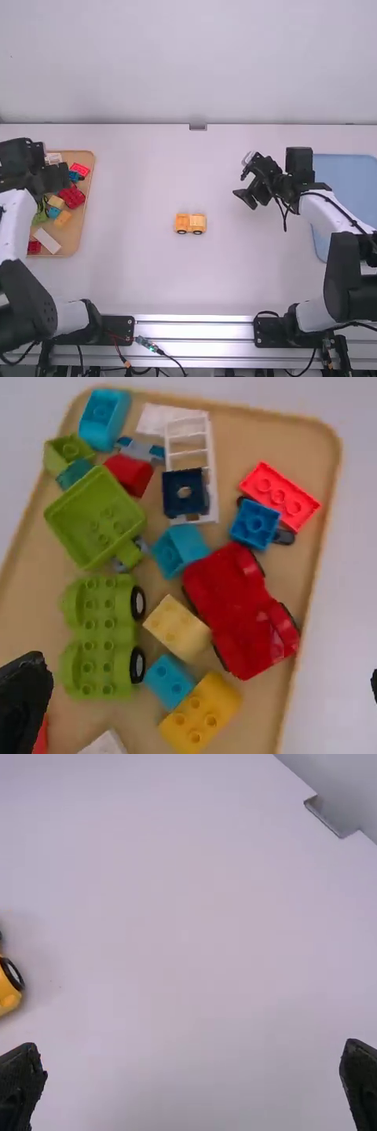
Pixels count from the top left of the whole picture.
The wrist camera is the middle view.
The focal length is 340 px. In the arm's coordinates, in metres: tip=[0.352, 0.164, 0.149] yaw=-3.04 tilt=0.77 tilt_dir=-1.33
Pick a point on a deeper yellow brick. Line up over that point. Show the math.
Deeper yellow brick: pixel (200, 715)
Where the gripper would land: (239, 661)
Error right in the picture ~ -0.029 m
Error up in the picture ~ -0.037 m
Picture right, in the arm's axes = (cos(yaw), sin(yaw)) = (cos(-3.04), sin(-3.04)) = (-0.995, -0.101)
Picture up, in the arm's axes = (-sin(yaw), cos(yaw)) = (0.101, -0.995)
Move = error right * picture right + error up * picture up = -0.029 * (-0.995, -0.101) + (-0.037) * (0.101, -0.995) = (0.025, 0.040) m
New position = tip + move = (0.352, 0.164) + (0.025, 0.040) = (0.377, 0.204) m
Length of the move = sqrt(0.025**2 + 0.040**2) = 0.047 m
Lined up before the move (within 0.02 m)? 0.047 >= 0.02, so no
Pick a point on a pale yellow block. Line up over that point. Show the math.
Pale yellow block: pixel (177, 628)
Where the gripper would land: (239, 661)
Error right in the picture ~ -0.046 m
Error up in the picture ~ 0.024 m
Picture right, in the arm's axes = (cos(yaw), sin(yaw)) = (cos(-3.04), sin(-3.04)) = (-0.995, -0.101)
Picture up, in the arm's axes = (-sin(yaw), cos(yaw)) = (0.101, -0.995)
Move = error right * picture right + error up * picture up = -0.046 * (-0.995, -0.101) + 0.024 * (0.101, -0.995) = (0.048, -0.019) m
New position = tip + move = (0.352, 0.164) + (0.048, -0.019) = (0.400, 0.145) m
Length of the move = sqrt(0.048**2 + (-0.019)**2) = 0.052 m
Lined up before the move (within 0.02 m)? 0.052 >= 0.02, so no
